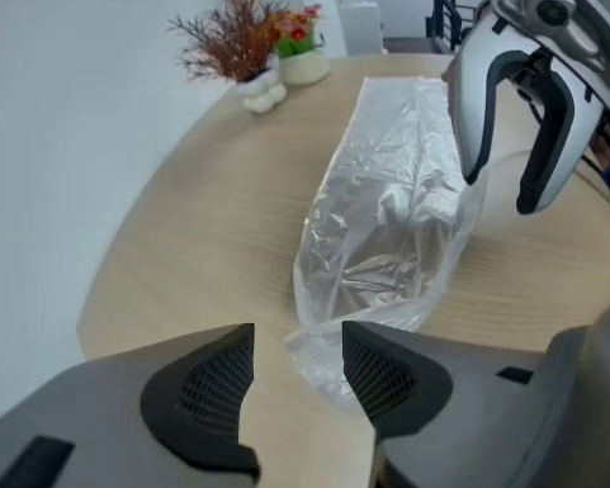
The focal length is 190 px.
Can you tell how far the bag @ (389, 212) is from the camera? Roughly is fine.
20 cm
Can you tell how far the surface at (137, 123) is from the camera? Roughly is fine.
37 cm
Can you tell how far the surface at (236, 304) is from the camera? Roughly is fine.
21 cm
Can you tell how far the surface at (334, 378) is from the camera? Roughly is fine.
15 cm
